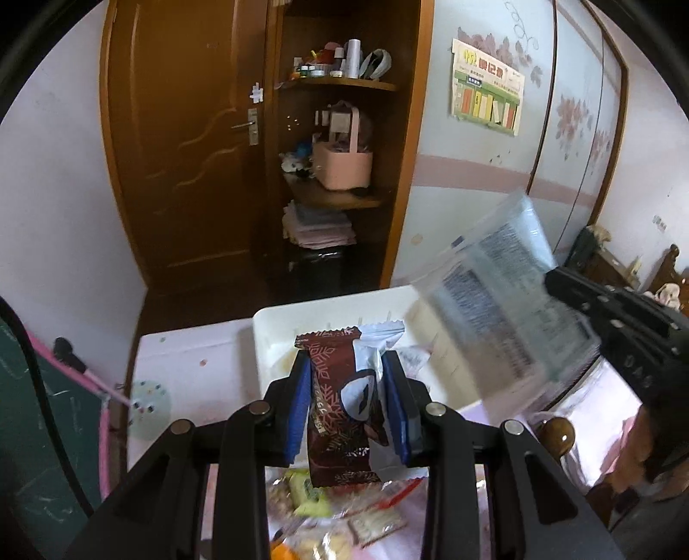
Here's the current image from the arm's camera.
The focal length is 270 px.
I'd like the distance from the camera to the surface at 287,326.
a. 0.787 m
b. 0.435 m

b

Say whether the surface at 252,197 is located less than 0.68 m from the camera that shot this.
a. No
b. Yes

a

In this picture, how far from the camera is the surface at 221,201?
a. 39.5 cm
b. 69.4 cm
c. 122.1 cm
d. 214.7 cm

c

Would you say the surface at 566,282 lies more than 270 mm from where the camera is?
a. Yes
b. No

b

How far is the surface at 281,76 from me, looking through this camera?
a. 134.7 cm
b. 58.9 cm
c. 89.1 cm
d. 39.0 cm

c

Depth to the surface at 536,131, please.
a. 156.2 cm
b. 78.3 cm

b

